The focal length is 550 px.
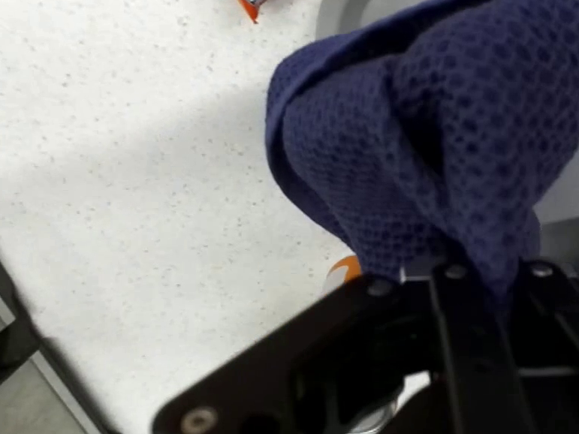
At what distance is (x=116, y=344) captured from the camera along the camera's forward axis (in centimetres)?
46.6

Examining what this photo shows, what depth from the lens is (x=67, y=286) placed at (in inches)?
17.53

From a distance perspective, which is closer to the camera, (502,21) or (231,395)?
(231,395)

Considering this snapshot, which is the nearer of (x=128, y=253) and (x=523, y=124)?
(x=523, y=124)

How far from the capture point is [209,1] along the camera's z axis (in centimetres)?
30.5

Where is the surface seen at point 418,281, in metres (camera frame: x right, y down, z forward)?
(0.029, 0.015, 0.123)

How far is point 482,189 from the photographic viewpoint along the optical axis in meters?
0.12

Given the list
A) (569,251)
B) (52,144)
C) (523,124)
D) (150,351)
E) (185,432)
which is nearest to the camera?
(185,432)

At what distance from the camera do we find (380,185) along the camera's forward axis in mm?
142

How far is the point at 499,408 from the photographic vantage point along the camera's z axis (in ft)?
0.25

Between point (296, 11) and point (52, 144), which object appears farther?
point (52, 144)

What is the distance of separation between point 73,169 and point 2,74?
0.229ft

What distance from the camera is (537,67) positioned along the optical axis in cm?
12.0

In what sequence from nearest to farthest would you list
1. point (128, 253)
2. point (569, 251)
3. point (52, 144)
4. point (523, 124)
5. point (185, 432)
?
point (185, 432) → point (523, 124) → point (569, 251) → point (52, 144) → point (128, 253)

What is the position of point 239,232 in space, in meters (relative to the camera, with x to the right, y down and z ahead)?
(-0.033, 0.010, 0.379)

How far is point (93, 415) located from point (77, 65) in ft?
1.00

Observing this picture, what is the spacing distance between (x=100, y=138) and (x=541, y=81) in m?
0.31

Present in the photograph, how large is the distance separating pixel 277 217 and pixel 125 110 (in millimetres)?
115

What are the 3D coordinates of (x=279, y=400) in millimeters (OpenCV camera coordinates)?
(-1, 29, 90)

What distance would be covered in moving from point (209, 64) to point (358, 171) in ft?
0.68

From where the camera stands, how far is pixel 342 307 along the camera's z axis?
0.12 meters

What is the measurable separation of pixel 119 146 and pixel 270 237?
11.3 centimetres

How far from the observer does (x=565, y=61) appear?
0.406 ft
